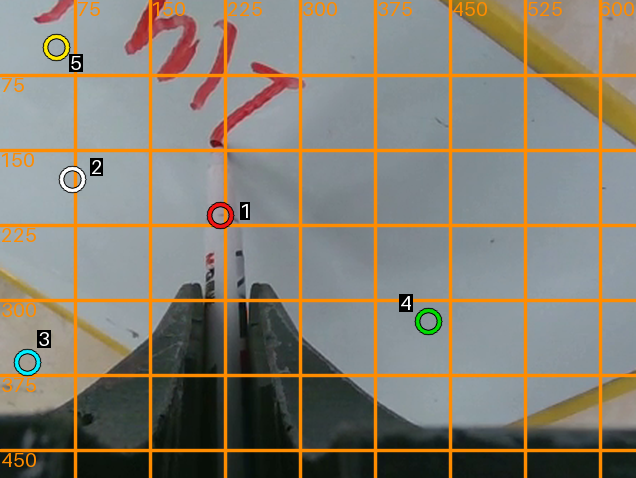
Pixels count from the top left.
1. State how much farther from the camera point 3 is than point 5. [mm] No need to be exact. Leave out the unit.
119
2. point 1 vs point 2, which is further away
point 2
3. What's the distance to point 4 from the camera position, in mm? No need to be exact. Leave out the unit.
210
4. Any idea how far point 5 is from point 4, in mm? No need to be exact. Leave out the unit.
145
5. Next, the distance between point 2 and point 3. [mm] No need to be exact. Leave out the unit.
127
